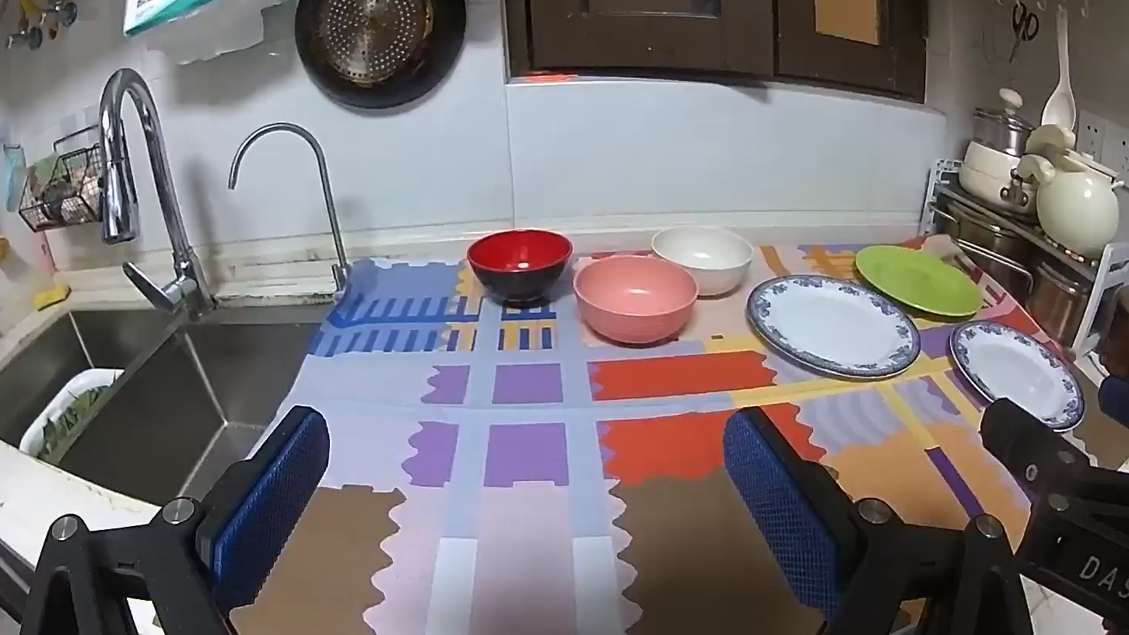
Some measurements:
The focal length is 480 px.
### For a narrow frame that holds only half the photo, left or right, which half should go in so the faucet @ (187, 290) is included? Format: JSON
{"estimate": "left"}

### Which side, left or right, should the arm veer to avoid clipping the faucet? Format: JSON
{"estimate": "right"}

